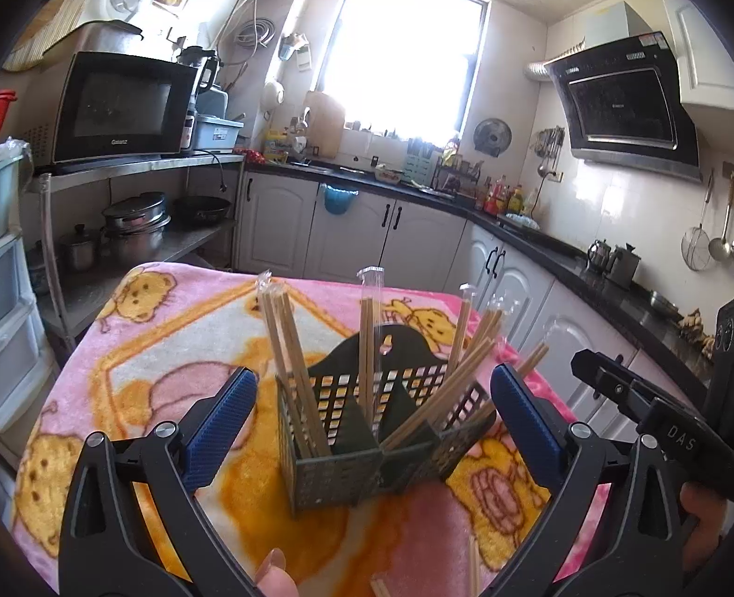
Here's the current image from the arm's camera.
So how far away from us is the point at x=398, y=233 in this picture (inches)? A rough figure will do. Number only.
60
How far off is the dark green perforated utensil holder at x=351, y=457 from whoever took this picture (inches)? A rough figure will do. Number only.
7
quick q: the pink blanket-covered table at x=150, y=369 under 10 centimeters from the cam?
nope
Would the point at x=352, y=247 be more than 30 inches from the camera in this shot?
yep
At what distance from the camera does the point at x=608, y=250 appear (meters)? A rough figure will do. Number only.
0.87
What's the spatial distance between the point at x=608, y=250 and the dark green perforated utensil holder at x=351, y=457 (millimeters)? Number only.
1262
